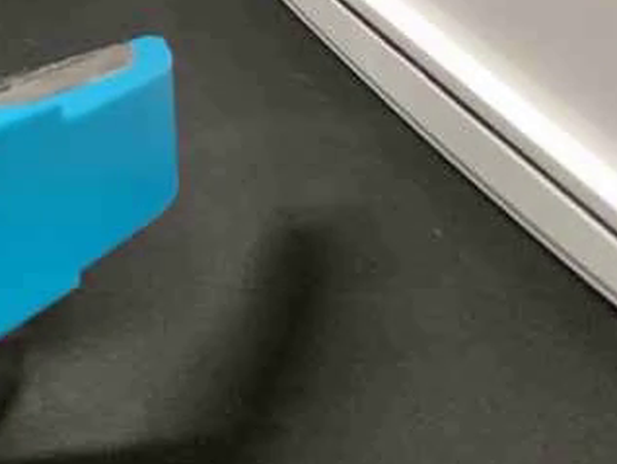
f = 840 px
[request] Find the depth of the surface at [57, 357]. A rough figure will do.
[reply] roughly 8 in
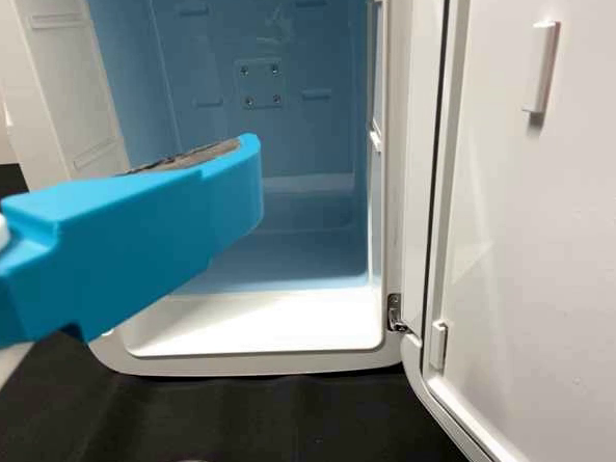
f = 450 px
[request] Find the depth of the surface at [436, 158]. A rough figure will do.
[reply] roughly 10 in
